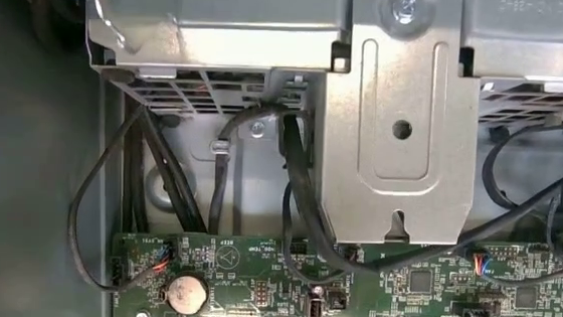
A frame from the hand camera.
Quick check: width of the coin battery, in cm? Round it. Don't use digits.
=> two centimetres
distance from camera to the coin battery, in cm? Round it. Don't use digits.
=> twenty centimetres
